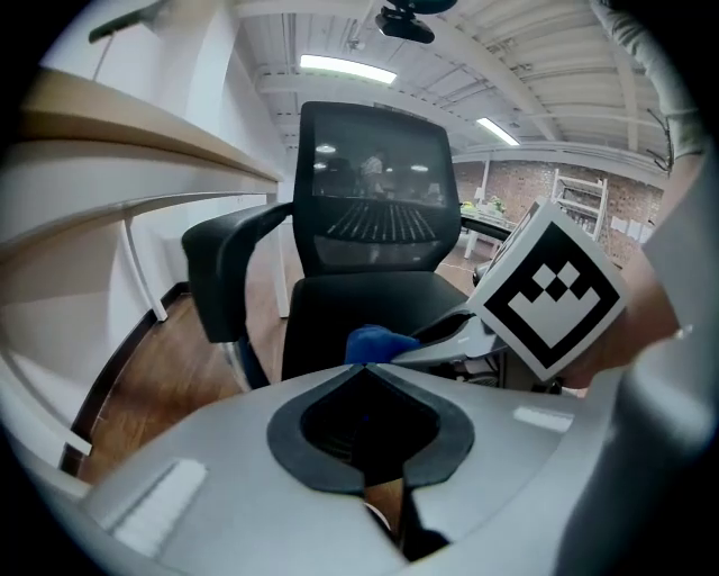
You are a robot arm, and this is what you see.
pixel 208,234-pixel 319,250 closer to camera: Pixel 208,234.
pixel 393,311 camera range: 38 cm.
depth reading for pixel 358,194: 41 cm.
pixel 308,242 compared to pixel 446,344, nearer: Pixel 446,344.
pixel 263,221 distance from viewpoint: 16 cm.
